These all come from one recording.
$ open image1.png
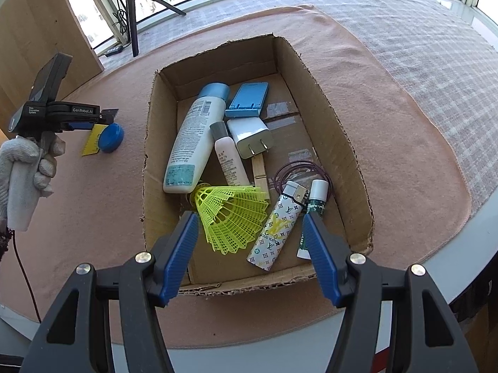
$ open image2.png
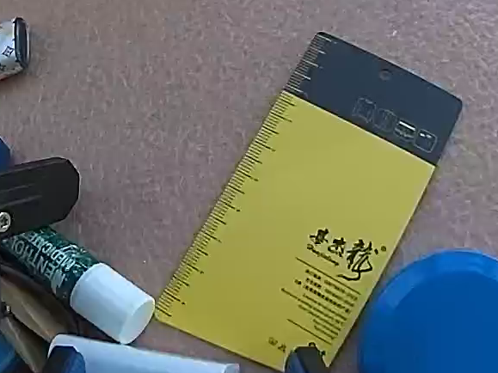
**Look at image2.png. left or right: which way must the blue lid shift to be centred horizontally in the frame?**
Left.

